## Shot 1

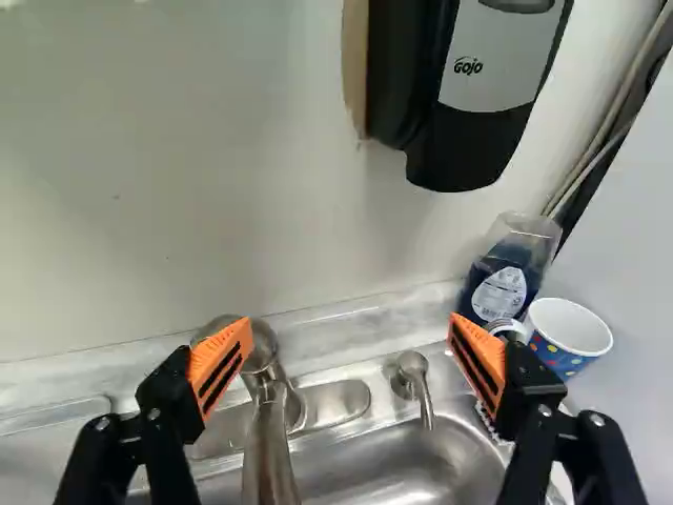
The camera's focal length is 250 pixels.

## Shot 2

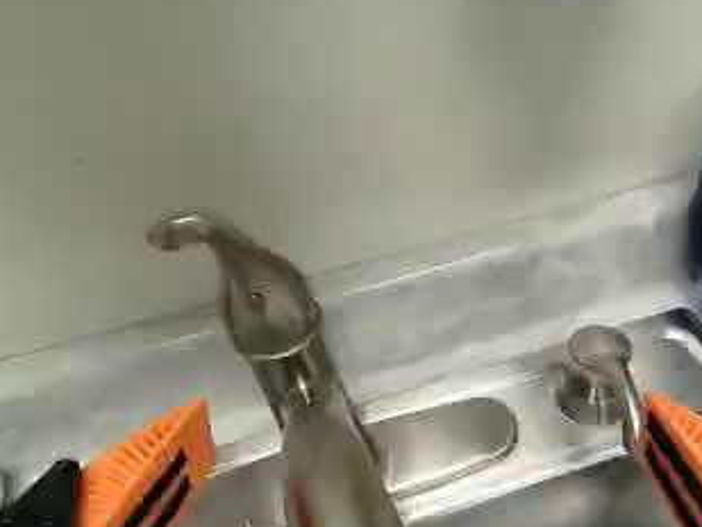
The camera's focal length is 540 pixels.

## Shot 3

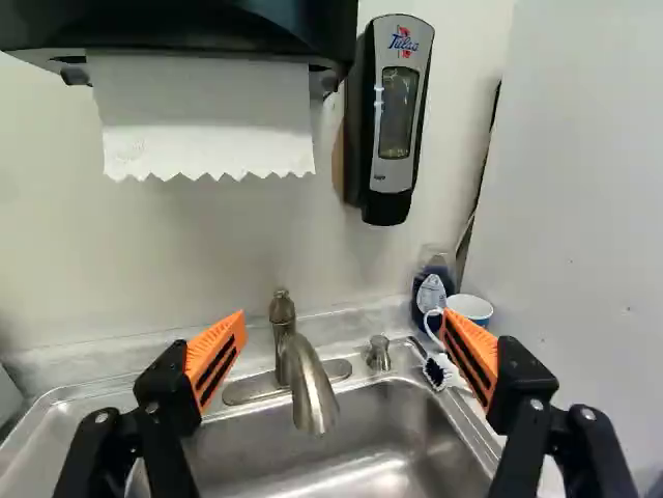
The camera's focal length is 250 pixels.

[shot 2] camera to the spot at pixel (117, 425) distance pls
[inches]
16.9

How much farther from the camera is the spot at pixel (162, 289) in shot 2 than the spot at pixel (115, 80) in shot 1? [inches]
8.3

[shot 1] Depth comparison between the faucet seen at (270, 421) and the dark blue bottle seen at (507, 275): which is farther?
dark blue bottle

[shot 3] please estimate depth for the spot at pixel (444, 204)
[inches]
22.5

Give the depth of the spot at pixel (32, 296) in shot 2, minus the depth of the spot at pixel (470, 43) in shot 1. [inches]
9.2

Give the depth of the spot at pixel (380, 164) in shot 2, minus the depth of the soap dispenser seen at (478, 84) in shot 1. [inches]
7.9

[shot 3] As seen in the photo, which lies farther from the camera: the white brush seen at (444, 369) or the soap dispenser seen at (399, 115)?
white brush

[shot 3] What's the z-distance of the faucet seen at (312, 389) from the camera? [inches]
10.8

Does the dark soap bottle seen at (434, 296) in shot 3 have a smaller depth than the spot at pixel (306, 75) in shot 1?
No

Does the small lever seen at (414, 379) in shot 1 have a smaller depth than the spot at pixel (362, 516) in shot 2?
No

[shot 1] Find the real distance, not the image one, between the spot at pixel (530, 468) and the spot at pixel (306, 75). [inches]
11.2

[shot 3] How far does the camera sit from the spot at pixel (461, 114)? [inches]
19.5

